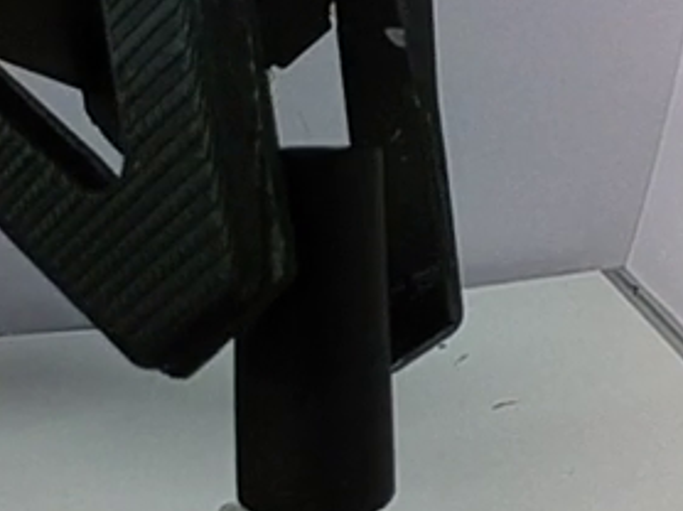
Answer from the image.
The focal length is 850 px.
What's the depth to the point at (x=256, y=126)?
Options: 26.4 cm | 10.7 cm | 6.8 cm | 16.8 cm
6.8 cm
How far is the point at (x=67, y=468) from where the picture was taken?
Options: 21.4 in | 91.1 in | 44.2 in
21.4 in
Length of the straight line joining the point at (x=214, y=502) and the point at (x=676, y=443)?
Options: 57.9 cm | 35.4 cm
35.4 cm
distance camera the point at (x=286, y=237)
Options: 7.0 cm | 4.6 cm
7.0 cm
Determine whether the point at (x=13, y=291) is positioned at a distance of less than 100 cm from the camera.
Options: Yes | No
Yes
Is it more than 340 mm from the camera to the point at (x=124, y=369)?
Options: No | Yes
Yes
